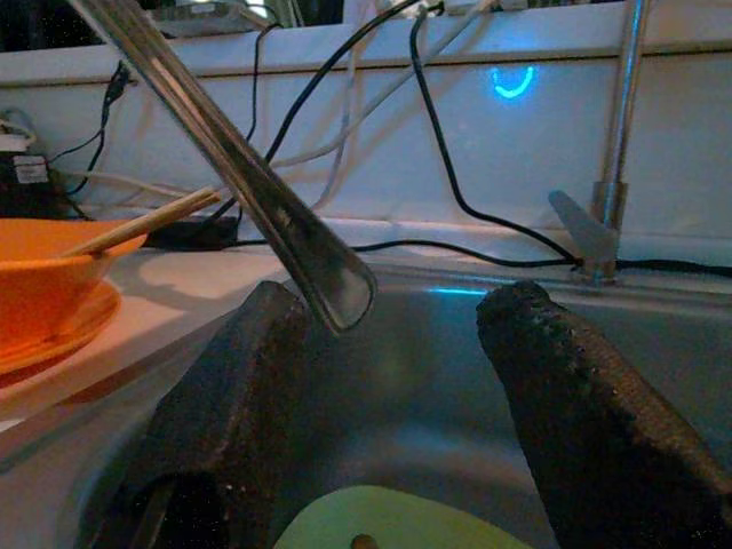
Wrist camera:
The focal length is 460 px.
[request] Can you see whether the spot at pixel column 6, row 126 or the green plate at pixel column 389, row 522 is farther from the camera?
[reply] The spot at pixel column 6, row 126 is the farther one.
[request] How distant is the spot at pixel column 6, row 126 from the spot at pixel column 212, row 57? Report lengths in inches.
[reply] Estimated: 14.1 inches.
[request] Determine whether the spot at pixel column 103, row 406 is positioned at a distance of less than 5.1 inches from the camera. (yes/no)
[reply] No.
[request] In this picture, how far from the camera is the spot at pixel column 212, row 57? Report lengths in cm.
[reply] The spot at pixel column 212, row 57 sits about 51.4 centimetres away.
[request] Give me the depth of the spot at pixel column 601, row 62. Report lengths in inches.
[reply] It's roughly 15.6 inches from the lens.
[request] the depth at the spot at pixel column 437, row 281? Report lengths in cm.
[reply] It's roughly 42.6 centimetres from the lens.
